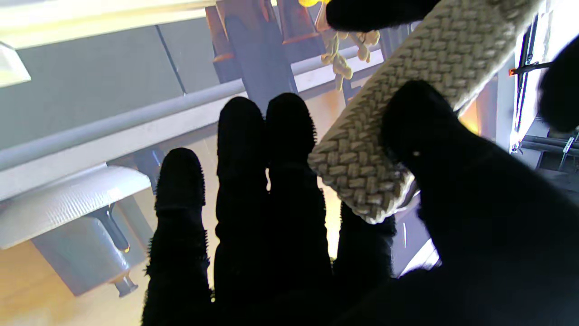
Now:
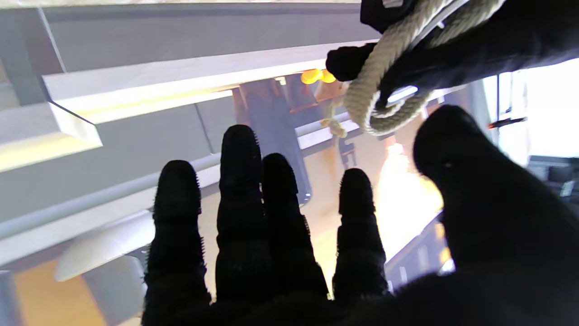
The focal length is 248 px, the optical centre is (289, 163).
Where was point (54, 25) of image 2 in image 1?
out of view
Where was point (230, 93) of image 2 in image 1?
[203, 13]
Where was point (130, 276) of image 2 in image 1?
[91, 240]
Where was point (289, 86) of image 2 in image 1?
[282, 8]
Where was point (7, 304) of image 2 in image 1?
out of view
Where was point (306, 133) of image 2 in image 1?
[304, 71]
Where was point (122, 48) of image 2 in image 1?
out of view
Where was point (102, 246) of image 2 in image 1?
[53, 206]
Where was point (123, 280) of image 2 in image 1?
[85, 244]
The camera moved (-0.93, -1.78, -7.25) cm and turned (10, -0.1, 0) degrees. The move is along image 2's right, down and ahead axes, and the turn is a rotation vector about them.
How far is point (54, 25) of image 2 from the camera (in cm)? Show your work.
Match in image 1: out of view, so can't triangulate
Depth by eye ≈ 31.0 cm
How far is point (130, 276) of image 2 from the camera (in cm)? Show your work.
Match in image 1: (91, 240)
Lens distortion: small
Corrected for the turn = (91, 240) rotated by (-10, 0.1, 0) degrees = (77, 291)
Disparity in x = 77 - 130 = -53 px
Pixels from centre = 77 - 289 = -212 px
Depth = (focal length · move right - pixels from centre · move ahead) / disparity = (248 · (-0.93) - (-212) · (-7.25)) / (-53) = (-230.64 - 1537) / (-53) = -1767.64 / (-53) = 33.4 cm
